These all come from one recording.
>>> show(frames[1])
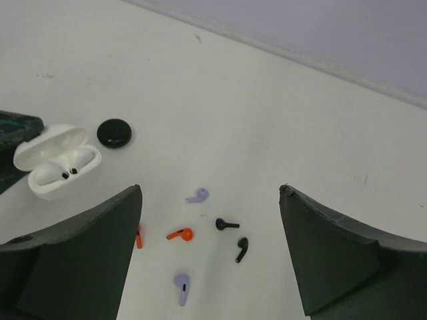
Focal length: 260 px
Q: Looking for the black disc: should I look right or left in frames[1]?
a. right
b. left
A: b. left
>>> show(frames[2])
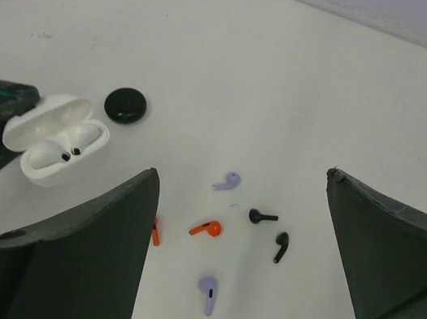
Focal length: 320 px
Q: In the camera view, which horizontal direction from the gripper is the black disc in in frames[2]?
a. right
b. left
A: b. left
